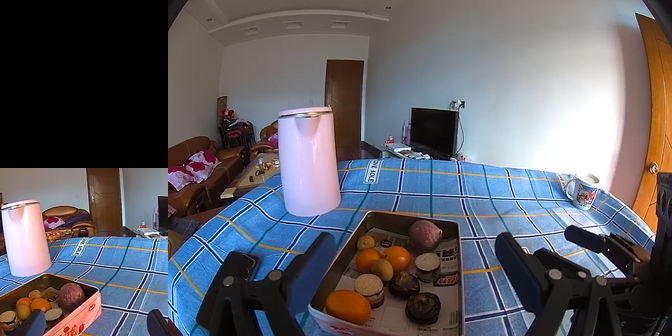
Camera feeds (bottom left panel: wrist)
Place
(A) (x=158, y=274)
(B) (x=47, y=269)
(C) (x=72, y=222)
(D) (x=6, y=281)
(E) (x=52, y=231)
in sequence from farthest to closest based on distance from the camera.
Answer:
(C) (x=72, y=222), (E) (x=52, y=231), (B) (x=47, y=269), (D) (x=6, y=281), (A) (x=158, y=274)

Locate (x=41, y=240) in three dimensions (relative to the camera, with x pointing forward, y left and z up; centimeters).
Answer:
(48.9, 12.6, 3.6)

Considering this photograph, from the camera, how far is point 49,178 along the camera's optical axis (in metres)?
4.04

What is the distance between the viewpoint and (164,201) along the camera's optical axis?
1.85m

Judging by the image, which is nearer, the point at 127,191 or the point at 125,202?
the point at 127,191

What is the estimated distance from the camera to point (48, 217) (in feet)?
12.54

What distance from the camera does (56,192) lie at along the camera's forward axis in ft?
13.65

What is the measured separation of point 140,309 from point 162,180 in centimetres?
244.3

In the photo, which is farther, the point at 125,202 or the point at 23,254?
the point at 125,202

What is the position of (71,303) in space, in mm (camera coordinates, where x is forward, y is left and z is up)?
(273, 22, -86)

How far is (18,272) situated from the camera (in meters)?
0.47

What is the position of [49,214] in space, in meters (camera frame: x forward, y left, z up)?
(3.876, 0.816, 0.903)

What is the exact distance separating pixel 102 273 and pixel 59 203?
408.5cm

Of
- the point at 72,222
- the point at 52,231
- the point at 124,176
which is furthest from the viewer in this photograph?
the point at 124,176

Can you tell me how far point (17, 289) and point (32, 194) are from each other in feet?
14.17

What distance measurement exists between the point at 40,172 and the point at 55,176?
0.42 metres

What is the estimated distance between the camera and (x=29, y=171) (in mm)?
3954

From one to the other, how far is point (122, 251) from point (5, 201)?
4529 millimetres

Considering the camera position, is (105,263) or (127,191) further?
(127,191)

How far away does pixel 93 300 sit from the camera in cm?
25.9

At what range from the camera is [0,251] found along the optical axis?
255.6 centimetres

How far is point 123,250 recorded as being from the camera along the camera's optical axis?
18.99 inches

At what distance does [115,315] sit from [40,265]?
0.29 metres
